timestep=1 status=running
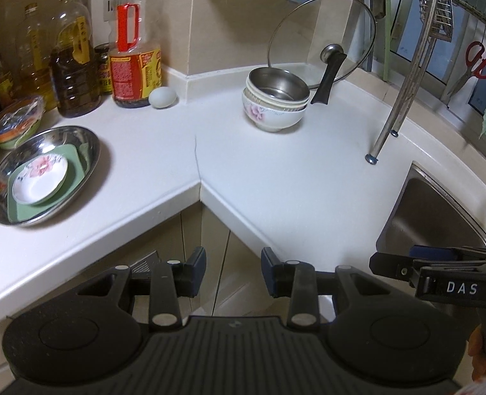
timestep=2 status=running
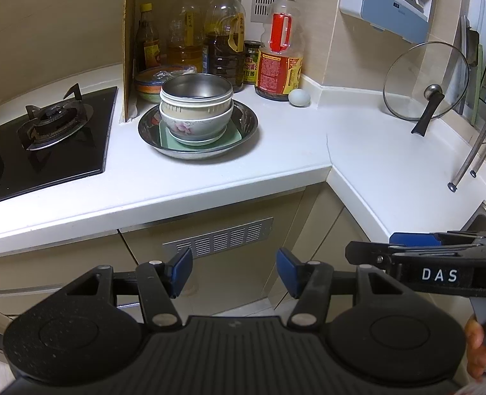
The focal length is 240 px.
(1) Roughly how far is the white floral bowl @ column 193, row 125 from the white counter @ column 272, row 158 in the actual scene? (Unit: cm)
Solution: About 14.3 centimetres
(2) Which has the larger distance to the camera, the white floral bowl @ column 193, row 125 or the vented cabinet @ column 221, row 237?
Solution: The vented cabinet
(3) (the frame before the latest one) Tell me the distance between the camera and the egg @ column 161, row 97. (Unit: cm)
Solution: About 42.4 centimetres
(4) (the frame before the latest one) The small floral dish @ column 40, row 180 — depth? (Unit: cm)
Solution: About 26.4 centimetres
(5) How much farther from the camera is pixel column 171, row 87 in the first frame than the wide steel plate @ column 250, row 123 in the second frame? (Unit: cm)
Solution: 7.5 centimetres
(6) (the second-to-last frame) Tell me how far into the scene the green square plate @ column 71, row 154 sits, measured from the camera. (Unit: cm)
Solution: About 30.4 centimetres
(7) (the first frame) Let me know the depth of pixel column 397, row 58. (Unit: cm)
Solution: About 58.1 centimetres
